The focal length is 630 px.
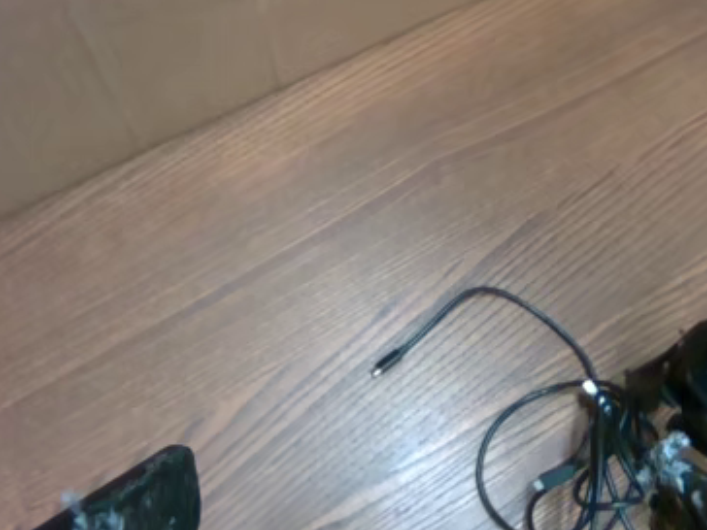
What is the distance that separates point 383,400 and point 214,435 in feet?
0.45

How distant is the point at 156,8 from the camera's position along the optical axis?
0.52 meters

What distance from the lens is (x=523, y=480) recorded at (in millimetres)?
498

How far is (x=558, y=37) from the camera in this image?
68.4cm

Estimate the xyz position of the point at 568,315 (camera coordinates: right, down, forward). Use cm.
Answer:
(19.4, 4.6, 55.2)

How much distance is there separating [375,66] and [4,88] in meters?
0.34

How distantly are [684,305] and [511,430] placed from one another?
0.670ft

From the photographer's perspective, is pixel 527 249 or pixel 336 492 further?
pixel 527 249

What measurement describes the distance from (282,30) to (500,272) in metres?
0.30

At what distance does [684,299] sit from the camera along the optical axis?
1.813ft

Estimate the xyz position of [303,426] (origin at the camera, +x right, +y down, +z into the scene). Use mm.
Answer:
(-39, 131, 525)

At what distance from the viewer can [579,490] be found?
49.3cm

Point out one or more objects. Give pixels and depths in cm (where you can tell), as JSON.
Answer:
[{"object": "brown cardboard wall", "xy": [103, 28], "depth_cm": 50.9}, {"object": "cables", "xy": [568, 464]}]

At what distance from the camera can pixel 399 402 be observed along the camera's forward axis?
1.735 feet

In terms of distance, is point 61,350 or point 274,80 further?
point 274,80

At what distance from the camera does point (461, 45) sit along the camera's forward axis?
0.68 metres

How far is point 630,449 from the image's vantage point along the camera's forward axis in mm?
493

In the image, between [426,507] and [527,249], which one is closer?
[426,507]
